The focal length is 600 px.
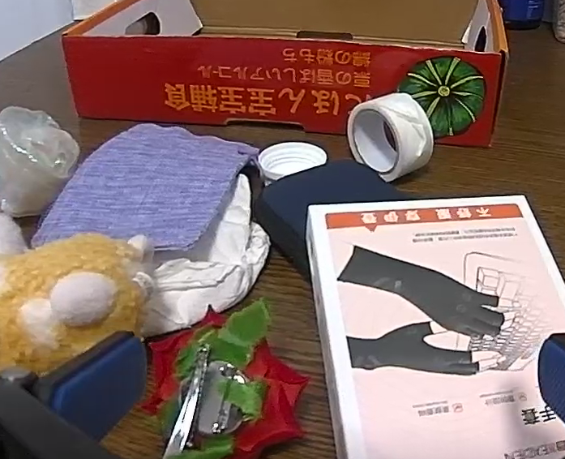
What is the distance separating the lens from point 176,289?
0.270 meters

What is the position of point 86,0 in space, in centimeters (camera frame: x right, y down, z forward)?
(-25.9, -29.0, 70.9)

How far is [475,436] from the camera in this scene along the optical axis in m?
0.176

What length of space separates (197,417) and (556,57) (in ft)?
1.724

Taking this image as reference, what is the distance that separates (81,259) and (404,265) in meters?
0.122

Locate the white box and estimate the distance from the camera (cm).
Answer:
(440,324), 20.4 cm

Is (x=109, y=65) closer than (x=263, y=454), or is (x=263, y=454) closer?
(x=263, y=454)

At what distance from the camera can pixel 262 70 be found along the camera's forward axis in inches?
15.80

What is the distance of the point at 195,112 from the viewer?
0.437 m

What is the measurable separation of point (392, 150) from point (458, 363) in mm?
213

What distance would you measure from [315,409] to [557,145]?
28.1cm

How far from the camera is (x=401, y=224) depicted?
237mm

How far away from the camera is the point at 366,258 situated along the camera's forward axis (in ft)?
0.741

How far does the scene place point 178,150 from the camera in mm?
351

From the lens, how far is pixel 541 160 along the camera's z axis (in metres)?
0.382

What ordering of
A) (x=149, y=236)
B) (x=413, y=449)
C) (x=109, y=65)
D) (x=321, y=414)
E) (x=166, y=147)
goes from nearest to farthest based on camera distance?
(x=413, y=449)
(x=321, y=414)
(x=149, y=236)
(x=166, y=147)
(x=109, y=65)

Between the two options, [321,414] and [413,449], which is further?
[321,414]

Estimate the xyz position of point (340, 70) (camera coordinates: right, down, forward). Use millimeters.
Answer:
(37, -105, 387)
